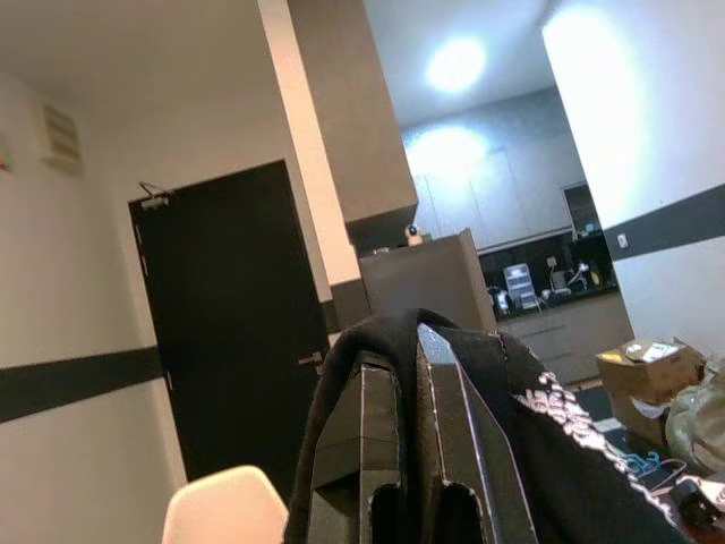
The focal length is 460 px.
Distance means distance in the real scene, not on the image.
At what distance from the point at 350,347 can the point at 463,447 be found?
0.043 metres

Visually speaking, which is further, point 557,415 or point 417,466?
point 557,415

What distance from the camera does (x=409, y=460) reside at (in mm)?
75

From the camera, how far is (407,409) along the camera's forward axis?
0.085m

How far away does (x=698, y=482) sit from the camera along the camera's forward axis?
64.8cm

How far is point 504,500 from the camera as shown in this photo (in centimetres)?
6.3

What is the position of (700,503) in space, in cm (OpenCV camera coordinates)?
(44.1, 30.8, 60.2)

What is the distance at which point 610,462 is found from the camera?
9.8 cm

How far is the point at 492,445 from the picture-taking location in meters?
0.071

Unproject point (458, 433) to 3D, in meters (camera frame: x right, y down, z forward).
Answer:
(0.014, 0.025, 0.071)

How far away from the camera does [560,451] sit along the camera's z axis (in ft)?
0.327

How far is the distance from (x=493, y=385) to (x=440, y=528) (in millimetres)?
51

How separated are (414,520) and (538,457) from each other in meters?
0.044

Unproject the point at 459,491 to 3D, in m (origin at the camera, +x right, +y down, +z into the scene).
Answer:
(0.013, 0.031, 0.064)

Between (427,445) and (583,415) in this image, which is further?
(583,415)

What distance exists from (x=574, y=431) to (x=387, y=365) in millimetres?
46

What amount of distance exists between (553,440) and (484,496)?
0.048 meters

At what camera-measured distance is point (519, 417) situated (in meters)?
0.106

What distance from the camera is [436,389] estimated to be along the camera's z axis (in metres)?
0.081
